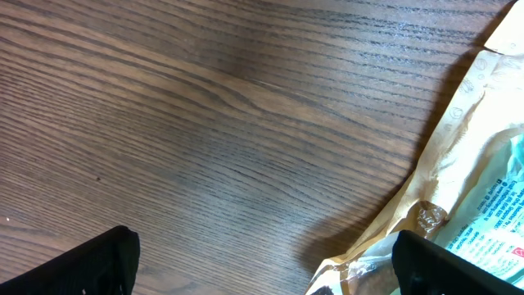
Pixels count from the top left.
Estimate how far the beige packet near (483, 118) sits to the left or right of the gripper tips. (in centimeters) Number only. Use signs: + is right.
10.7

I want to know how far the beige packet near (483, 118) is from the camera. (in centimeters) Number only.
12.7

